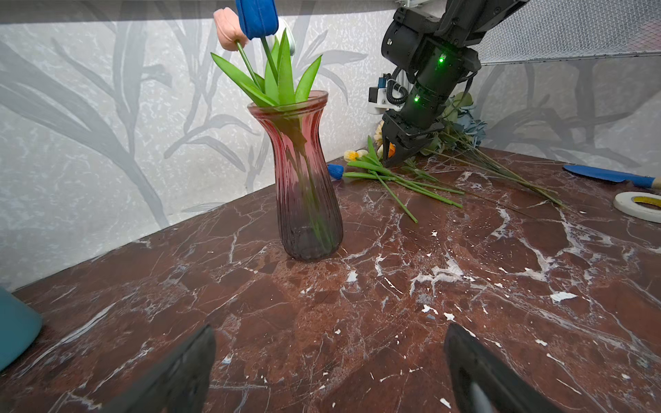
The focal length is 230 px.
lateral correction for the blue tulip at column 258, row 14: left
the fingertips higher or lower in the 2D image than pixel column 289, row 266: lower
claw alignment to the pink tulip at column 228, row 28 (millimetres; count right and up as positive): [-110, 138]
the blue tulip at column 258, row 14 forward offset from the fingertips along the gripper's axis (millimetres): 179
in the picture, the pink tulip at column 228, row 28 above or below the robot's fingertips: above
